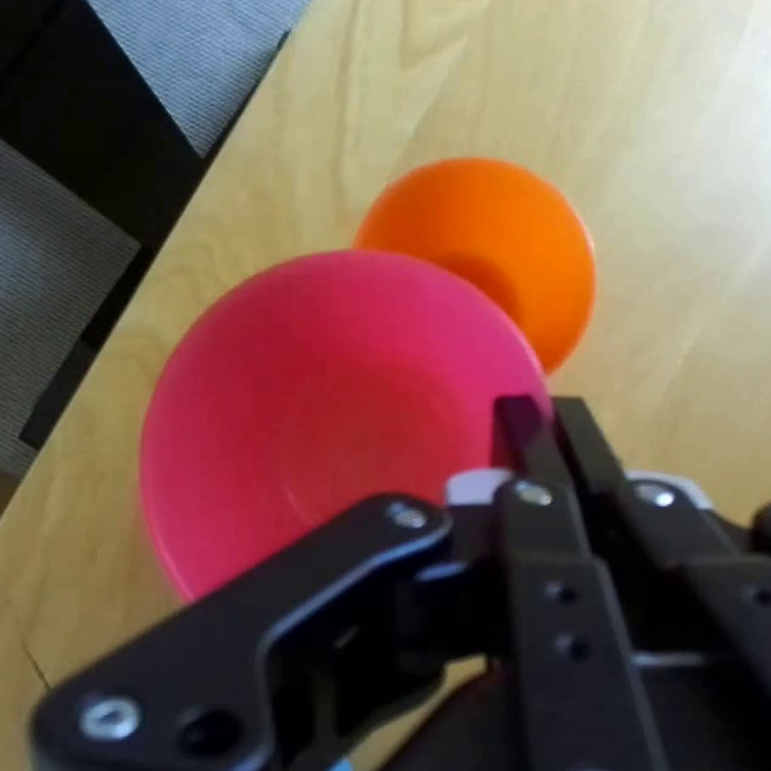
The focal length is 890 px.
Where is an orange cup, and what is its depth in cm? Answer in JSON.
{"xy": [517, 229], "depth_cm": 31.8}
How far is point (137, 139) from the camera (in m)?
0.69
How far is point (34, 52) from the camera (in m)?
0.52
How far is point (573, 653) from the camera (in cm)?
8.8
